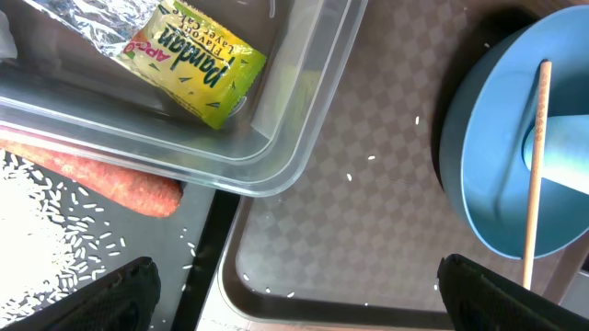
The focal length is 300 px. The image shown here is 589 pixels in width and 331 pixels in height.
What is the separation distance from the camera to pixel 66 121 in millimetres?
117

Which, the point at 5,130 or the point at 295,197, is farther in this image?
the point at 295,197

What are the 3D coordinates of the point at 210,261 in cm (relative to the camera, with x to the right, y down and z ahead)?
(-6.3, 6.9, 21.7)

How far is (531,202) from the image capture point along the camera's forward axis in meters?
0.260

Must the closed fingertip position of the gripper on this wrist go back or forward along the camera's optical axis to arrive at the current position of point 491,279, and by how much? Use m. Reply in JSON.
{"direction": "back", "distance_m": 0.023}

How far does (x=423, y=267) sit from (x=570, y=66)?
22.7 cm

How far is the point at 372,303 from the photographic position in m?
0.283

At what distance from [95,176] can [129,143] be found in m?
0.066

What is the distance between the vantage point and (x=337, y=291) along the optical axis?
0.876 feet

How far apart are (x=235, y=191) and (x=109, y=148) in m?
0.049

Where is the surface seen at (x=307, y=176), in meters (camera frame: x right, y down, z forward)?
(0.009, 0.008, 0.231)

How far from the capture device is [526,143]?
0.284 metres

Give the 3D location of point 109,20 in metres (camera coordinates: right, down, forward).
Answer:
(-0.098, -0.076, 0.155)

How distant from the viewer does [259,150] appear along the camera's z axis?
0.149 metres

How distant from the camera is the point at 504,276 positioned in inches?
13.07

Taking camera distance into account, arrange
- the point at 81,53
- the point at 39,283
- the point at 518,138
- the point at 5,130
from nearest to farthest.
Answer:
the point at 5,130
the point at 81,53
the point at 39,283
the point at 518,138

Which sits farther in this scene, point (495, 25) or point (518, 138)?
point (518, 138)

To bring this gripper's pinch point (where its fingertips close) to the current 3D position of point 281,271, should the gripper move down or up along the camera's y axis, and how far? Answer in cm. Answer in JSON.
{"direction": "down", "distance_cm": 5.3}

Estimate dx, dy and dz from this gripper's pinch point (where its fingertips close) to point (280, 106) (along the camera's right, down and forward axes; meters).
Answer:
(-0.007, -0.064, 0.057)

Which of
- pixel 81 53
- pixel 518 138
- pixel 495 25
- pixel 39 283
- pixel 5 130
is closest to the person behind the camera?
pixel 5 130

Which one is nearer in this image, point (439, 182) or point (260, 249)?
point (260, 249)

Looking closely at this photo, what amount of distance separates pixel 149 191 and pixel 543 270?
0.432 meters

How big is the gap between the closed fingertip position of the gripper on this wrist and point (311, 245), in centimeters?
15.6

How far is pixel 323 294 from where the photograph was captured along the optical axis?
263 mm

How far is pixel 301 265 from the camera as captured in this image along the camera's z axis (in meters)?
0.249

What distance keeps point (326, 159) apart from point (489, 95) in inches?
6.31

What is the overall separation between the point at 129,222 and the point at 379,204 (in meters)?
0.193
